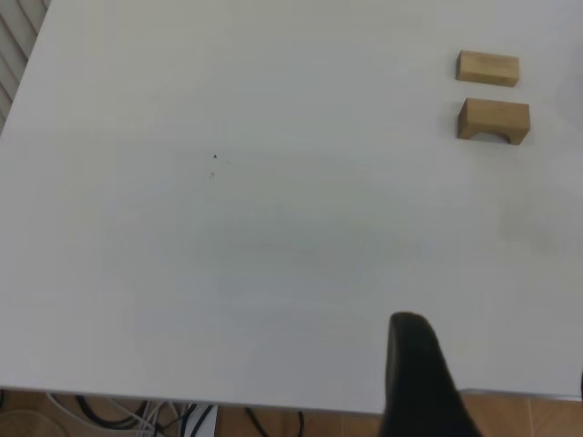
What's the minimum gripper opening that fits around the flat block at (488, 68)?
3.0 centimeters
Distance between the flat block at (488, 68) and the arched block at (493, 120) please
7.9 centimeters
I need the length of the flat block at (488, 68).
6.2 centimeters
